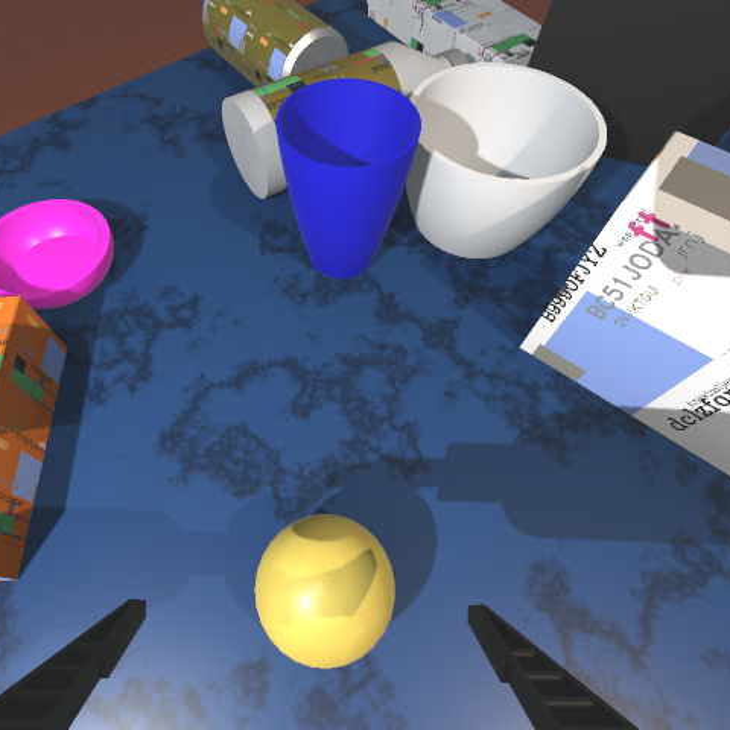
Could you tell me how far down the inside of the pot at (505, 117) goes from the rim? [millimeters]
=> 66
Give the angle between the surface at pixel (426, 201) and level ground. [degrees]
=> 79
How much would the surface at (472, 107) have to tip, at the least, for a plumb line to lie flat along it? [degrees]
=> 8
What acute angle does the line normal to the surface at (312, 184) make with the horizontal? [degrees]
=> 5
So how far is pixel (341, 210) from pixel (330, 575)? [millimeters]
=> 171
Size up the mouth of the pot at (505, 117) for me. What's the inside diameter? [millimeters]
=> 104
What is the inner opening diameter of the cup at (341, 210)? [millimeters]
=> 69
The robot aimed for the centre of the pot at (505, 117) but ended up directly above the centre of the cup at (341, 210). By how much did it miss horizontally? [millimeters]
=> 99
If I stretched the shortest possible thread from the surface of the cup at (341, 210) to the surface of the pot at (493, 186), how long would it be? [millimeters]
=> 8
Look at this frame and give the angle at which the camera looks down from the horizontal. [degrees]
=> 61
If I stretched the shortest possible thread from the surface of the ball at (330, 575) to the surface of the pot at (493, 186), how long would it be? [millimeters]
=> 181
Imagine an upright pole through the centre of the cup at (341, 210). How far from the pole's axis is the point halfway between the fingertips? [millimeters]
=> 217
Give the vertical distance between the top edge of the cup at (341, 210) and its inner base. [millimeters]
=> 87
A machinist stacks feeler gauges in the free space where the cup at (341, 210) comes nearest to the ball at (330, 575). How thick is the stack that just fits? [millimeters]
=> 148
